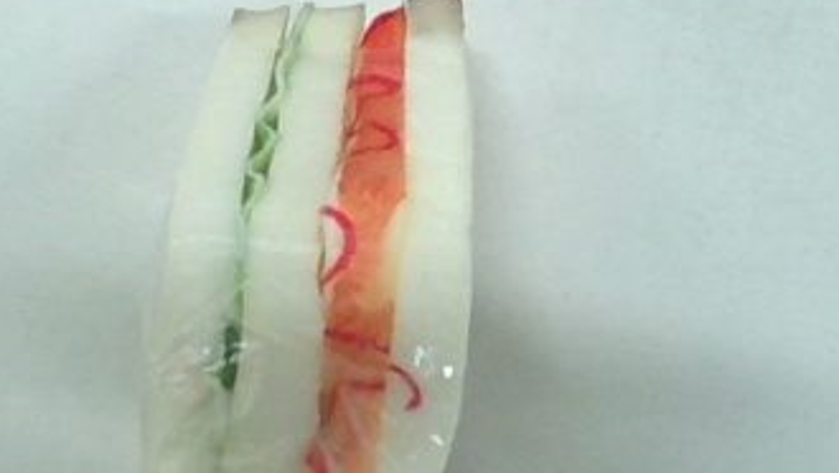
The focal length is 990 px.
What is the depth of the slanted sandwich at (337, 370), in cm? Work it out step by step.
Physical size ≈ 4.5 cm
Endpoints: (151, 357), (461, 379)
Size in pixels = √((461 - 151)² + (379 - 357)²) = 311 px
Distance = focal length · physical size / size in pixels = 990 · 4.5 / 311 = 14.3 cm
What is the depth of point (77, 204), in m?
0.227
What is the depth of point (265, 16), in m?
0.196
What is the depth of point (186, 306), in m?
0.147
